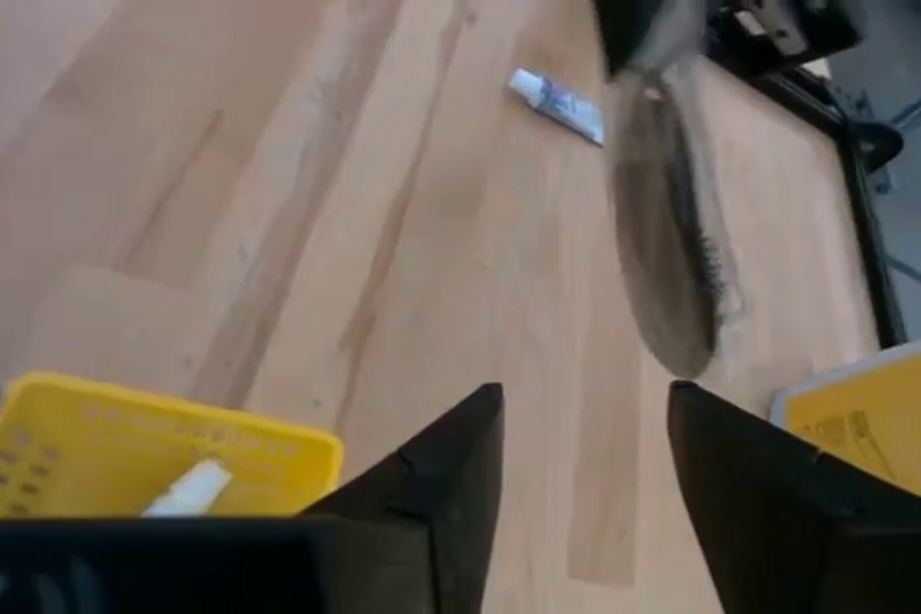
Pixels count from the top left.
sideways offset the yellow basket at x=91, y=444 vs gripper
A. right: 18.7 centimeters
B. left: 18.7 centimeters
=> B
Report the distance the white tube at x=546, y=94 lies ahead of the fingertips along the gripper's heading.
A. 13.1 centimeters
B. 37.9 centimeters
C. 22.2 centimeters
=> B
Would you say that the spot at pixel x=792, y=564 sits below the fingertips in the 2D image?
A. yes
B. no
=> A
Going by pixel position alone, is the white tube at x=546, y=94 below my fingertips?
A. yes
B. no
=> B
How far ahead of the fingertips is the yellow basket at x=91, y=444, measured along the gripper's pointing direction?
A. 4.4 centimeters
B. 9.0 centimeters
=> B
